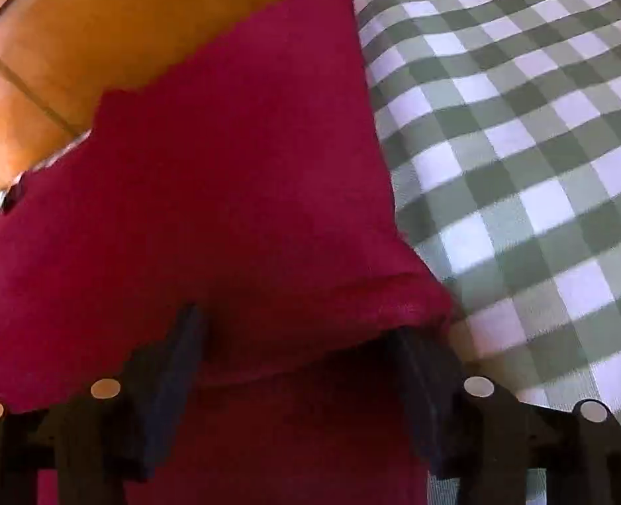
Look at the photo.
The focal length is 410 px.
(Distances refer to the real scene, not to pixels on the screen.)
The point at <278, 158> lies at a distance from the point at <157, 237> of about 6 centimeters.
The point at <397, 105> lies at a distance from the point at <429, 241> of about 6 centimeters.
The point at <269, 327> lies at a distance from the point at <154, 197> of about 8 centimeters.
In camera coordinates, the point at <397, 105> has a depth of 14 centimeters.
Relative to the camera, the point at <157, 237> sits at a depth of 15 centimeters.
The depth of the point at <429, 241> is 12 centimeters.
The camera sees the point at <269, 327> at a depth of 11 centimeters.
